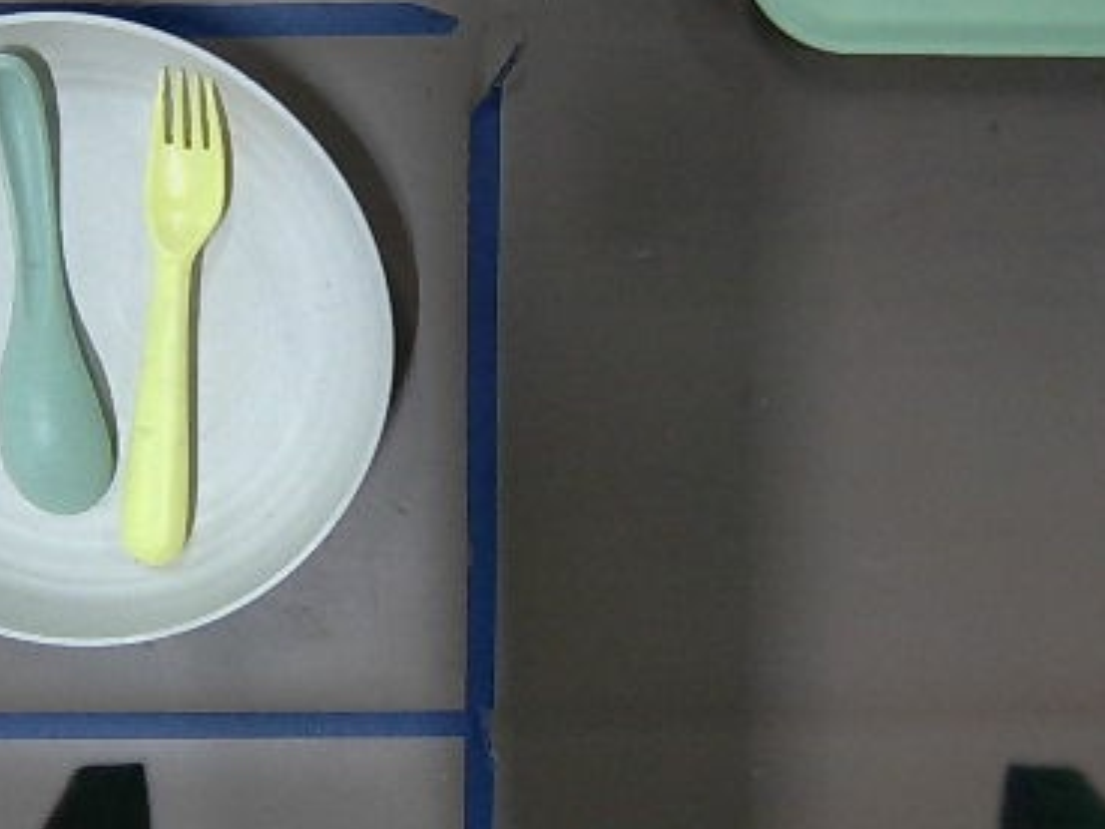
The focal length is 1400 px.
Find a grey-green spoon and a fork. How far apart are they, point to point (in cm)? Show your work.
Grey-green spoon: at (52, 423), depth ≈ 45.7 cm
Fork: at (187, 184), depth ≈ 43.5 cm
Difference in the image plane ≈ 9.0 cm
Depth difference = 45.7 - 43.5 = 2.2 cm
Total distance = √(difference in the image plane² + depth difference²) = √(9.0² + 2.2²) = 9.3 cm
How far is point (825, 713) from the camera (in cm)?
49.0
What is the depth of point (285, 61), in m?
0.44
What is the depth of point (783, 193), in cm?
44.8
